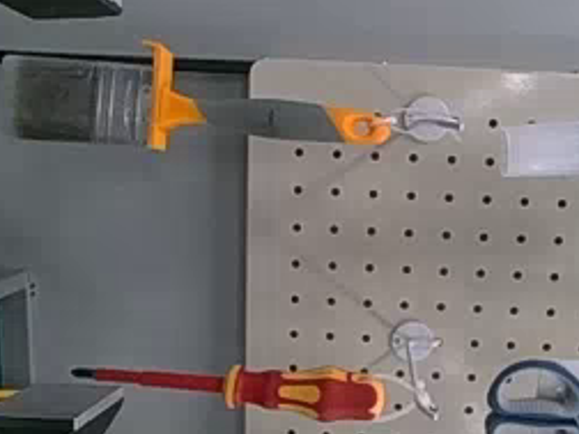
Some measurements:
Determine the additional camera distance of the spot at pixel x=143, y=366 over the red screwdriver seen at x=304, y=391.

15.9 cm

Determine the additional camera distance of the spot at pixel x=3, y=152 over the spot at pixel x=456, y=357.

7.1 cm

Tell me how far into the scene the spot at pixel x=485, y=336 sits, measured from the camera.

37.7 cm

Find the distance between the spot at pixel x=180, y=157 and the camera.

42.9 cm

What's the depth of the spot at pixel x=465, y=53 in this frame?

38.0 cm

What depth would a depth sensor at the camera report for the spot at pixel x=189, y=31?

41.3 cm

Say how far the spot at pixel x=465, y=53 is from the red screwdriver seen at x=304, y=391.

28.0 cm

